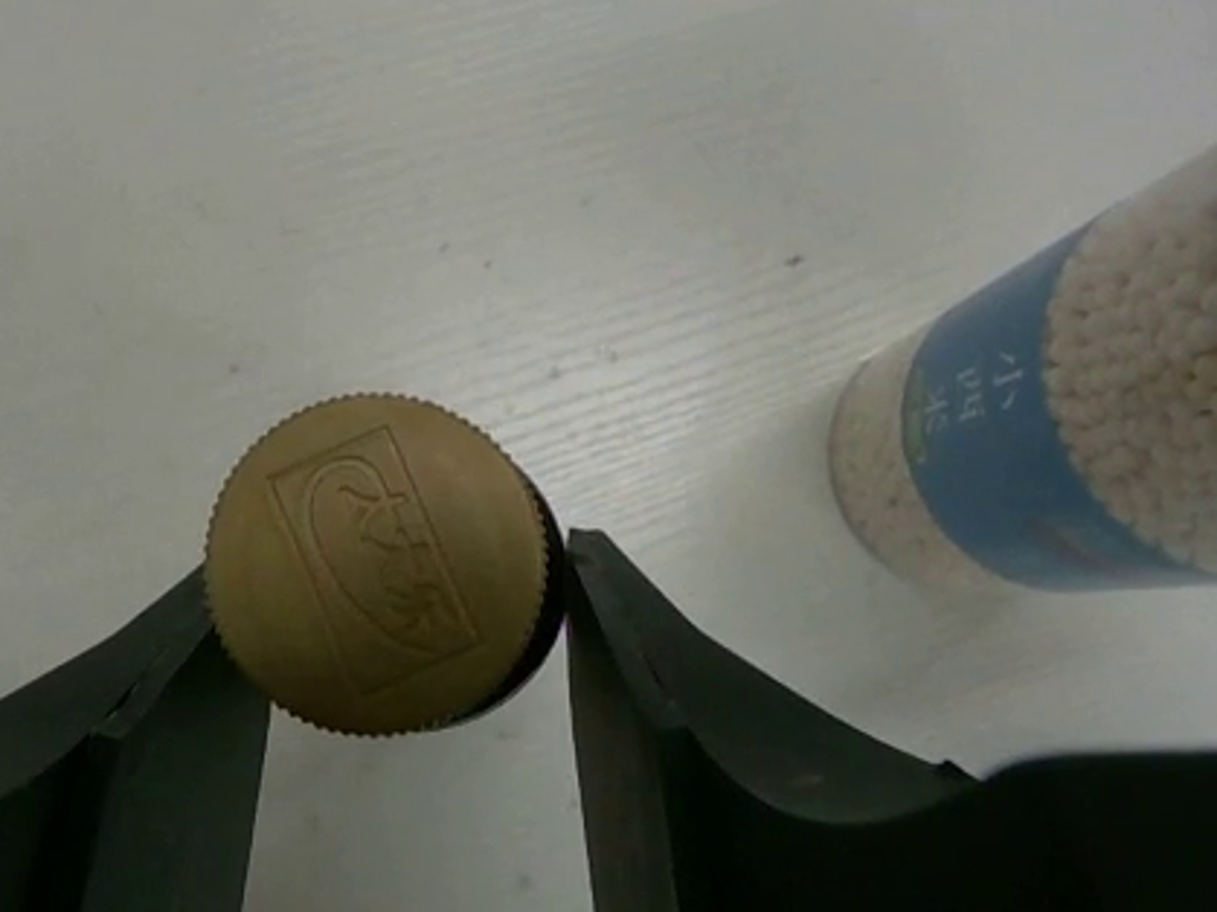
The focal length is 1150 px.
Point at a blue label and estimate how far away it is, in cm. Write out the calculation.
Position in the image: (991, 469)
Opposite edges: (974, 296), (1089, 588)
Size in pixels = sqrt((1089 - 974)^2 + (588 - 296)^2) = 314 px
True size: about 5.2 cm
Distance from the camera = focal length * true size / size in pixels = 1150 * 5.2 / 314 = 19.0 cm
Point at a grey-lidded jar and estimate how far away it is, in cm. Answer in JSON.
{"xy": [1145, 410], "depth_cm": 14.3}
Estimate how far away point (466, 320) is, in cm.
25.5
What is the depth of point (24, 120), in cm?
26.0
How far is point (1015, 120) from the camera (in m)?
0.269
